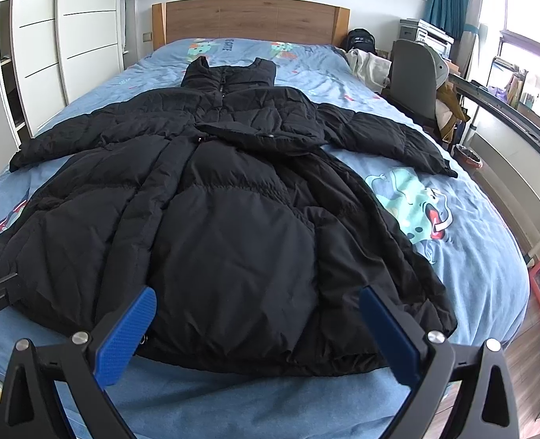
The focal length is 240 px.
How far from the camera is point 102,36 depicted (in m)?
1.032

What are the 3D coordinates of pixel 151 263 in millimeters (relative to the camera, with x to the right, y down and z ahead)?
(-118, 45, 220)

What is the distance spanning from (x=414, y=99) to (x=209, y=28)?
4.921 feet

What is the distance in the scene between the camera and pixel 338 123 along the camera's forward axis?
1.517 ft

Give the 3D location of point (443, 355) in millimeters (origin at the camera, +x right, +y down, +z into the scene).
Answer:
(60, 46, 57)

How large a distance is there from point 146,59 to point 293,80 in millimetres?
1071

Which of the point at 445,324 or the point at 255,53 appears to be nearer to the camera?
the point at 445,324

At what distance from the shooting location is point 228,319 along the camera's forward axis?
0.188 m

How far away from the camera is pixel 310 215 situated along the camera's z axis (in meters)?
0.284

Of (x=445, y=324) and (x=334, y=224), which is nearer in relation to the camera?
(x=445, y=324)

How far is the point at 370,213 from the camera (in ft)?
0.919

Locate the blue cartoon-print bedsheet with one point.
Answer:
[470, 233]

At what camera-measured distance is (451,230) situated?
0.295m

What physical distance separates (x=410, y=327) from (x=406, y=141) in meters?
0.493

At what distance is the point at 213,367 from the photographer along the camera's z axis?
0.574ft

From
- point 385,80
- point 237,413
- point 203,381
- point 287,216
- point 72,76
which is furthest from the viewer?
point 385,80

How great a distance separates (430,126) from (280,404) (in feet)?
4.861

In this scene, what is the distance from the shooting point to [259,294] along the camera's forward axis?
8.00 inches

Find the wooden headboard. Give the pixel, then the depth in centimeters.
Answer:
[253, 22], 134.5 centimeters
